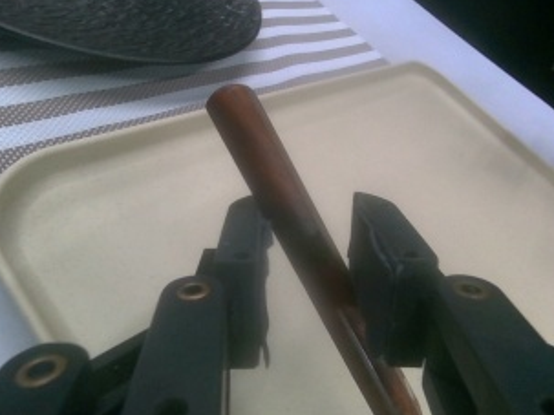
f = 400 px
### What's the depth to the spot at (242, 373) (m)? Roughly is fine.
About 0.13 metres

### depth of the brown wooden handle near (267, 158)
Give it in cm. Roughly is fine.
About 9 centimetres

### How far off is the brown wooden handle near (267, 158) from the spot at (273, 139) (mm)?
About 5 millimetres

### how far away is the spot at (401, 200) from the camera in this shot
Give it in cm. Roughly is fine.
About 24 centimetres

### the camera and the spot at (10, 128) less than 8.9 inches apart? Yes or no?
Yes

